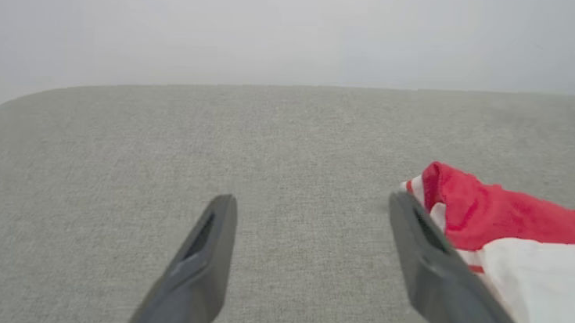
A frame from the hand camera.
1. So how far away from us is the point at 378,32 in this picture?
605 millimeters, roughly.
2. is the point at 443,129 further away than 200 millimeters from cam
yes
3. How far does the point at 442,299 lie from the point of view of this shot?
Looks like 72 millimeters.
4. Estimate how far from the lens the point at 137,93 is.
Looks like 455 millimeters.
